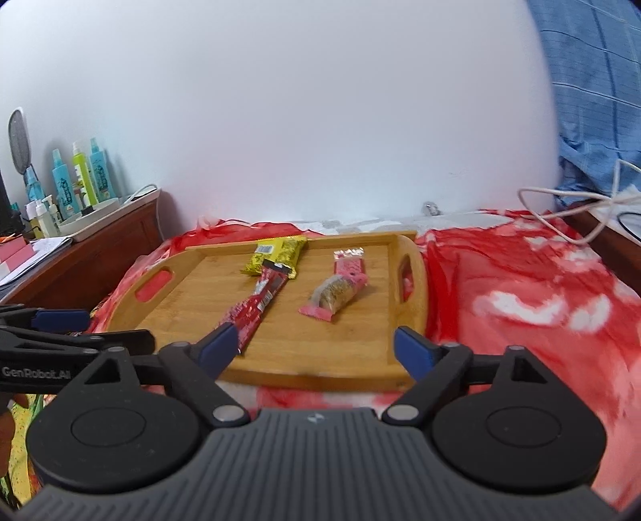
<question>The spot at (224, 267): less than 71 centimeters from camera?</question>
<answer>yep</answer>
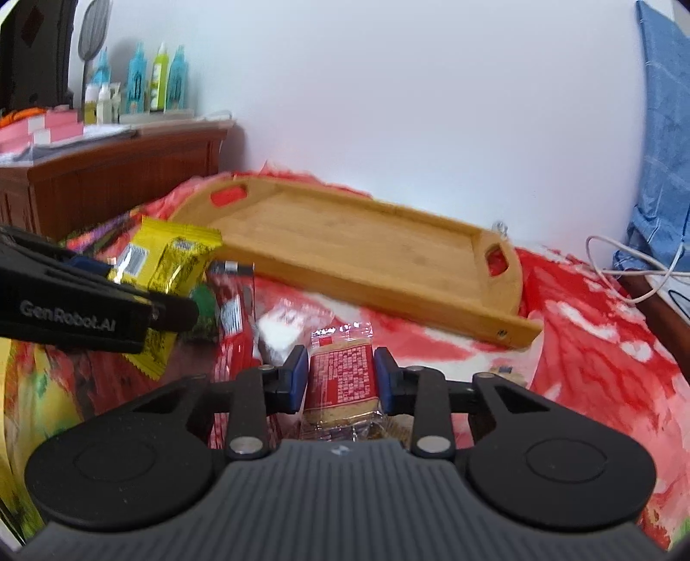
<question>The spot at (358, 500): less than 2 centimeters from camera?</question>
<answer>nope</answer>
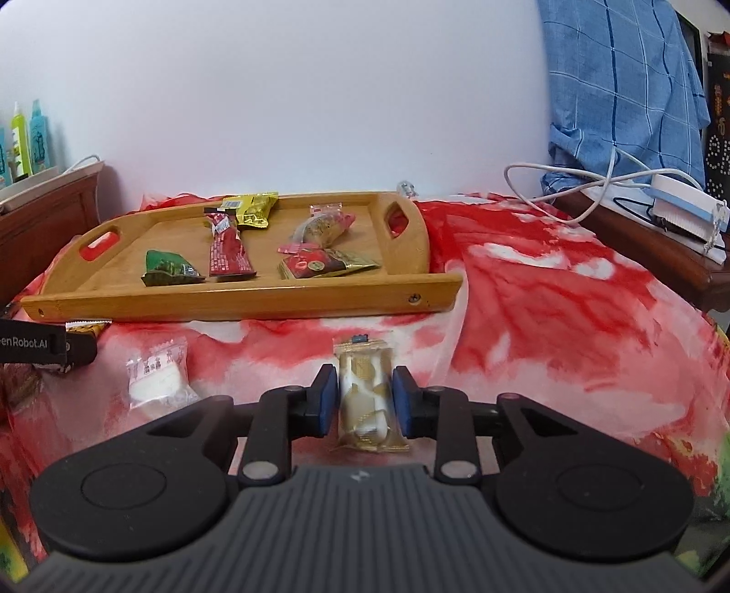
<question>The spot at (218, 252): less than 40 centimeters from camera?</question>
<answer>yep</answer>
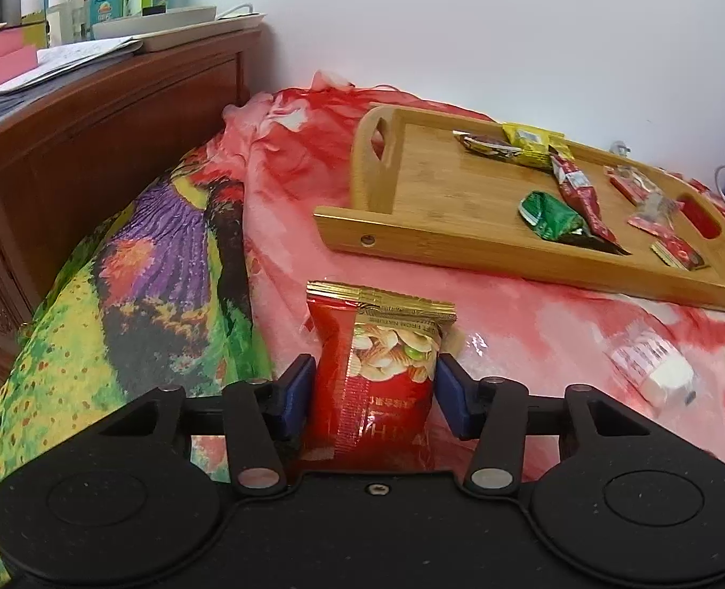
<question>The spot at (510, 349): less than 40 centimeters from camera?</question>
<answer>yep</answer>
